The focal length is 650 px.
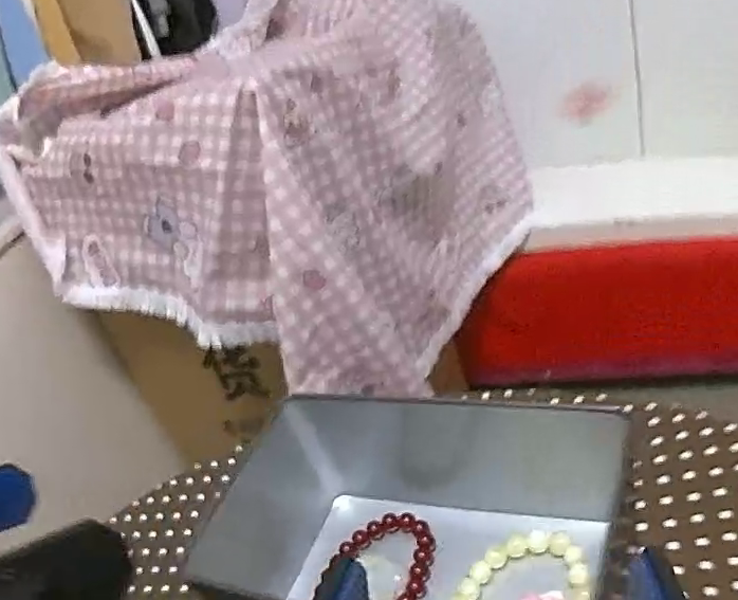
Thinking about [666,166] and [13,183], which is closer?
[13,183]

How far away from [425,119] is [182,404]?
23.62 inches

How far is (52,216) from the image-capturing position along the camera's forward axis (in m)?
0.87

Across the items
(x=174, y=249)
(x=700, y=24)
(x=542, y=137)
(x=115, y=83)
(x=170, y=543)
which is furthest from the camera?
(x=542, y=137)

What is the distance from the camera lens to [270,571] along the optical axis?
0.25 m

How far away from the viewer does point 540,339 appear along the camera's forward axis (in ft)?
4.02

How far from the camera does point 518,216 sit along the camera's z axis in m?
1.19

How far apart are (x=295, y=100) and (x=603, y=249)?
64.4 cm

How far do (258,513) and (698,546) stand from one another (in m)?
0.18

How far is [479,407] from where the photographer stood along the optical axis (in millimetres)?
230

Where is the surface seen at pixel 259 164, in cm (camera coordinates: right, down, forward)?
(-12.7, -15.5, 73.1)

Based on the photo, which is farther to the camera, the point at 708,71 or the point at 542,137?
the point at 542,137

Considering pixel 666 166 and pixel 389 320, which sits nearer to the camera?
pixel 389 320

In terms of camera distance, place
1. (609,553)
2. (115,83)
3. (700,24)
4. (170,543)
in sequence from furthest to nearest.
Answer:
(700,24), (115,83), (170,543), (609,553)

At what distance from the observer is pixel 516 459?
0.24 metres

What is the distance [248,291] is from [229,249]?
5.7cm

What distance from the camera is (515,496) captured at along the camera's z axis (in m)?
0.25

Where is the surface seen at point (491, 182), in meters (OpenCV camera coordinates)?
(0.216, -0.218, 1.172)

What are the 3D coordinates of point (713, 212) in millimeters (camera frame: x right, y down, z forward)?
(604, -178, 1054)

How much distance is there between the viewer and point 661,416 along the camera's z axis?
0.932 feet

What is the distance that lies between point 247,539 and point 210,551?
2.2cm

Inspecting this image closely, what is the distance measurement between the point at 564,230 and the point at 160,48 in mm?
862

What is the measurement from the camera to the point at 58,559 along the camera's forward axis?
0.10m
